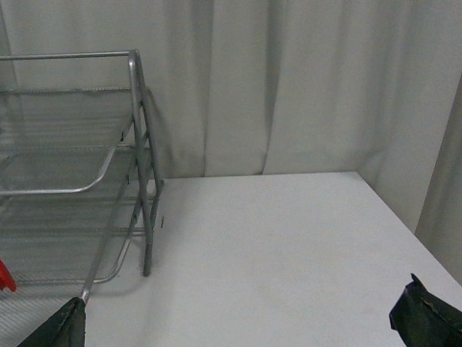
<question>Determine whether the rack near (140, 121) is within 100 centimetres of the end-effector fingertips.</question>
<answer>yep</answer>
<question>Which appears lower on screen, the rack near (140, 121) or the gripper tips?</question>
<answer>the gripper tips</answer>
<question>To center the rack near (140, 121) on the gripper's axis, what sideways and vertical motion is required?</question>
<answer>8.4 centimetres to the left and 8.1 centimetres down</answer>
